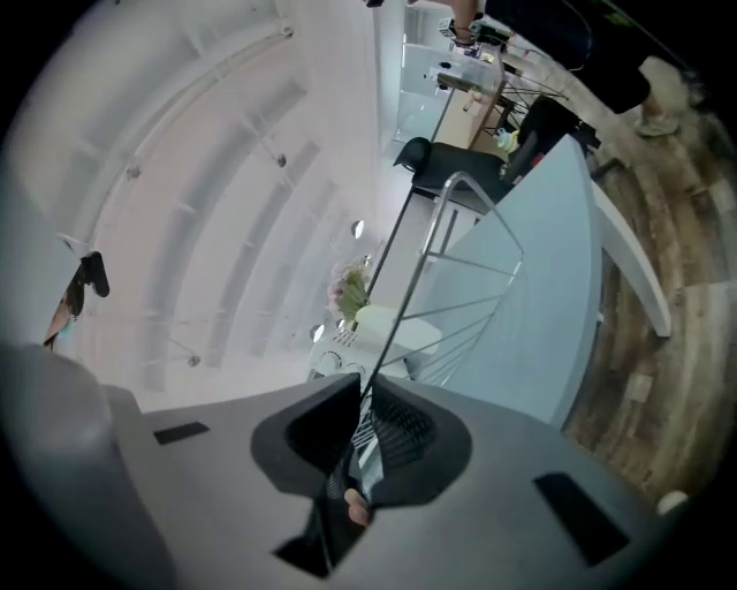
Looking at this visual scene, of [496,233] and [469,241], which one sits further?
[469,241]

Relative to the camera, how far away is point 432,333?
1.219ft

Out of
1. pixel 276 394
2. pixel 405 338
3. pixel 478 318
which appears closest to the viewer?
pixel 276 394

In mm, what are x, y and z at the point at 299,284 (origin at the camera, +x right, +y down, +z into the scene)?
(-1875, -238, 4464)

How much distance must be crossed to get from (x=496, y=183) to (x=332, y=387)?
107.7cm

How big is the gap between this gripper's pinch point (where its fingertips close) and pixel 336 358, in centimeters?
31.2

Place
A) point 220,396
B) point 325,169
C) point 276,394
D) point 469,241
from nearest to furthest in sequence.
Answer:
point 276,394, point 469,241, point 220,396, point 325,169

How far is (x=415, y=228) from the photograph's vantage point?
3.082ft

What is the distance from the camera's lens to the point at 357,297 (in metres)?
0.395

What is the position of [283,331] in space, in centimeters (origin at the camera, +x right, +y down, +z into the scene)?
(-240.0, 107.0, 450.0)

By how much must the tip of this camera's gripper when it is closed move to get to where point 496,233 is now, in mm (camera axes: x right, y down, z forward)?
(268, -176, 195)

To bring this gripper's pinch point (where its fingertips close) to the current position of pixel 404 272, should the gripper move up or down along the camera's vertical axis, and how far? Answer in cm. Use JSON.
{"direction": "up", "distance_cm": 16.3}

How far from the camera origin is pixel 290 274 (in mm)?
4051

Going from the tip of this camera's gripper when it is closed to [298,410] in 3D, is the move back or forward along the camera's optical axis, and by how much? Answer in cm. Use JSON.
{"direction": "back", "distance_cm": 4.5}

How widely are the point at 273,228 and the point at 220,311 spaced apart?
6.203 ft

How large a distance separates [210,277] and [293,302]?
7.697 feet

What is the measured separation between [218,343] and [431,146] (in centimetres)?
429.3

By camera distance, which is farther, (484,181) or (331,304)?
(484,181)

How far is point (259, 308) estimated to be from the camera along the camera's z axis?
3.517 metres

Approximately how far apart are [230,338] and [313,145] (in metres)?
4.359

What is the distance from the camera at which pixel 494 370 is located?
18.2cm

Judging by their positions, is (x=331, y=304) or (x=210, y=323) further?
(x=210, y=323)

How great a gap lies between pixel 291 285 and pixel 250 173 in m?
2.692

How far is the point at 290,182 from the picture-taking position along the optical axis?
2.917 metres

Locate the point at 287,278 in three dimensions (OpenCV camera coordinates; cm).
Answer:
(-201.2, -35.7, 399.0)

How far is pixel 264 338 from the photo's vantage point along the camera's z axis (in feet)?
12.835

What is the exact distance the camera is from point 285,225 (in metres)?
3.311
